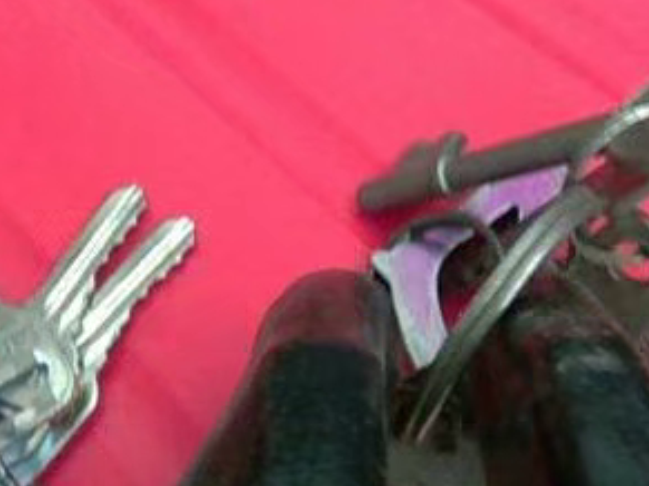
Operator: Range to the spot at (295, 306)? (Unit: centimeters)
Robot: The z-distance from the camera to the spot at (295, 306) is 9.0 cm.
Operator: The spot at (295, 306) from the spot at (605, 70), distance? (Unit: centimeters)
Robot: The spot at (295, 306) and the spot at (605, 70) are 9.0 cm apart.
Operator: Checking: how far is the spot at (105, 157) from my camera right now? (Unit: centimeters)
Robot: Looking through the camera, the spot at (105, 157) is about 15.4 cm away.
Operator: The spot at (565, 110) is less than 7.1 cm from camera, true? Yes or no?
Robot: No.
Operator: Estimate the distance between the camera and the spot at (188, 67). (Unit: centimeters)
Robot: The camera sees the spot at (188, 67) at a depth of 16.3 cm.
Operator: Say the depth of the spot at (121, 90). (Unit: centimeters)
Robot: Along the camera's viewing axis, the spot at (121, 90) is 16.1 cm out.
